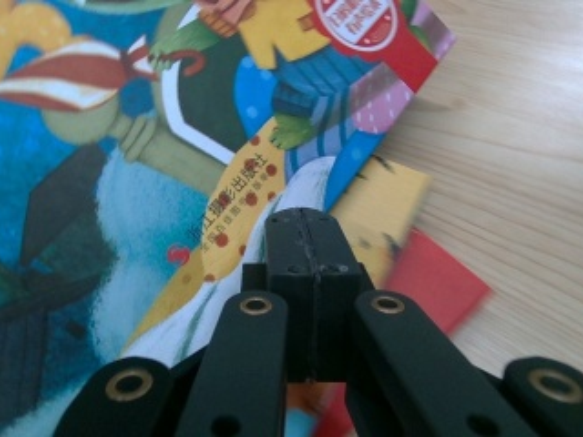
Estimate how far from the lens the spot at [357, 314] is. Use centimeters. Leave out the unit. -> 6.8
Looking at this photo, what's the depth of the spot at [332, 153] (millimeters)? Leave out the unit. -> 132
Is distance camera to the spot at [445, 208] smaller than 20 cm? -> Yes
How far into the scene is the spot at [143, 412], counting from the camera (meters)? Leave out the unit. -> 0.047
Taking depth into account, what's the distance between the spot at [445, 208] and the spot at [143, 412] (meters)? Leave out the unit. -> 0.126
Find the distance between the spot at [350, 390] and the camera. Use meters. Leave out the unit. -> 0.077
